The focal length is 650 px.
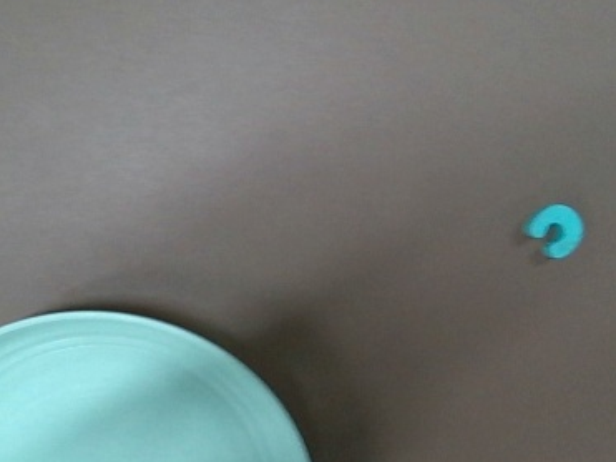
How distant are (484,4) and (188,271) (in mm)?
176

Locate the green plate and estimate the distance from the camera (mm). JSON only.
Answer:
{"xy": [181, 422], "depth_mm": 287}

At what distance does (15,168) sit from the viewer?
0.276 metres

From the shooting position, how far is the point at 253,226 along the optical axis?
29.2 centimetres

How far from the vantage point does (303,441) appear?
0.999 ft

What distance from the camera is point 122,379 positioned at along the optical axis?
0.282m

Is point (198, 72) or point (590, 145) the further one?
point (590, 145)

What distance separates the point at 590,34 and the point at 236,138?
0.545 ft

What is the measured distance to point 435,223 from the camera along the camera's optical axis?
0.998 ft

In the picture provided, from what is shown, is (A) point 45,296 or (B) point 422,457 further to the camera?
(B) point 422,457

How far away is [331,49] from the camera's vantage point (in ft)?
0.953

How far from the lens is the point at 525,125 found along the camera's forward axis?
0.306 meters

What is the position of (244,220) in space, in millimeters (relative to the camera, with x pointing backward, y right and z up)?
(-291, -29, 4)

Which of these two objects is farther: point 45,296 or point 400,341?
point 400,341

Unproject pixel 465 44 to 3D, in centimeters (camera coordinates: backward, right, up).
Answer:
(-29.9, 6.9, 8.2)

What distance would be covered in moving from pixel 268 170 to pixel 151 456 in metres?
0.142

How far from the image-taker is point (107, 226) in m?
0.283

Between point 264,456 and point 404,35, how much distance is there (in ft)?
0.651
